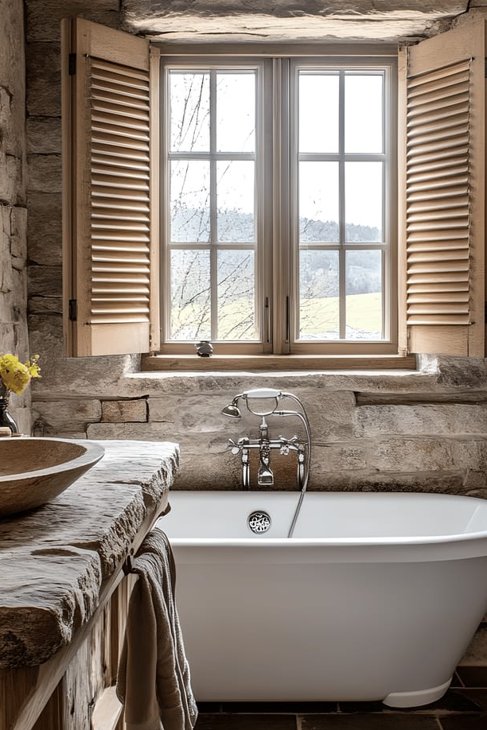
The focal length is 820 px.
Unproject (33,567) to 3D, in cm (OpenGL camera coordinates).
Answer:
(-27, -26, -105)

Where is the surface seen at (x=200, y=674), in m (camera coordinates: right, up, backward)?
(-0.13, -0.98, -2.59)

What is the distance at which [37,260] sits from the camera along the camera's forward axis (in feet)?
10.3

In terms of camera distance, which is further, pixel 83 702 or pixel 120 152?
pixel 120 152

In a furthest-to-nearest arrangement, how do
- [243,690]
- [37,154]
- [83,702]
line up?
[37,154] → [243,690] → [83,702]

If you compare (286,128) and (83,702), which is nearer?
(83,702)

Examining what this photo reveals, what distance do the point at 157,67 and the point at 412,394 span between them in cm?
163

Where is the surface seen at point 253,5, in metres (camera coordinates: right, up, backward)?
(0.04, 1.34, -3.03)

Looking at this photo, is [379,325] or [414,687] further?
[379,325]

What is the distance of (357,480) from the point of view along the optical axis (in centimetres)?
313

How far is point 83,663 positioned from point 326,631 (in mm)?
1032

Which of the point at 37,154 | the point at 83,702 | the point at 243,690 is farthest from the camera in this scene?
the point at 37,154

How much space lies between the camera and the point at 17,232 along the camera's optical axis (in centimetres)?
303

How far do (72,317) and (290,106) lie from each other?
4.08ft

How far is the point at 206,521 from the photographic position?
306 centimetres

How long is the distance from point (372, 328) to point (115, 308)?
3.49ft

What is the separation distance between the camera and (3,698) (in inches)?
37.6

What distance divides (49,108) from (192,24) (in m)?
0.63

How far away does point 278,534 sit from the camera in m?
3.08

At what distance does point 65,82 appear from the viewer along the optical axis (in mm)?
2929

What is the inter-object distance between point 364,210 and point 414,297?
451 millimetres

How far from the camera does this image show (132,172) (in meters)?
3.10

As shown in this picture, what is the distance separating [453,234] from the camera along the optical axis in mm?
2969
